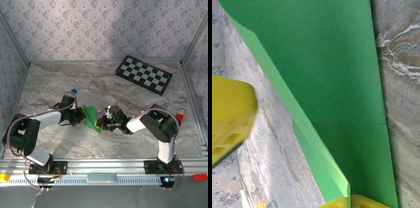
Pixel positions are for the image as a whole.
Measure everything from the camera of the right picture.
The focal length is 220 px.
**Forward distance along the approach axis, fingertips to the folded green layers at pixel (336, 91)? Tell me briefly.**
9 mm more.

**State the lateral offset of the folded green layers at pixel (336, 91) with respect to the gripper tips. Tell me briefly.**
Estimate: 5 mm to the left.

